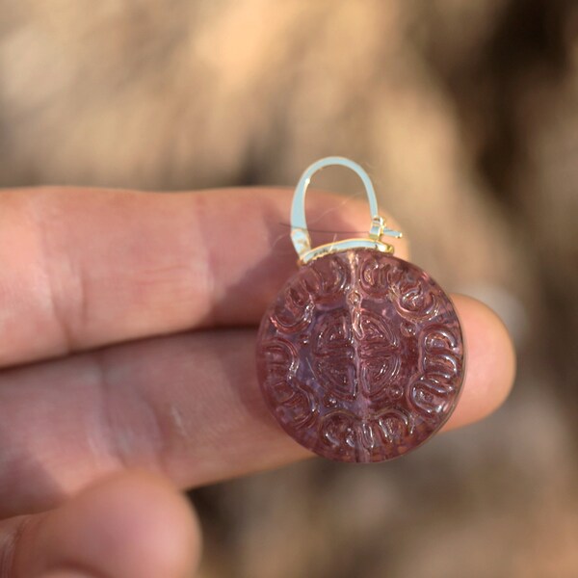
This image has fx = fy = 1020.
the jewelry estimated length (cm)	3.4
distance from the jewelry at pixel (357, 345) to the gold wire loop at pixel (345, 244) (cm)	1.3
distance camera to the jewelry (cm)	11.3
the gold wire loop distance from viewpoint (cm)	11.9
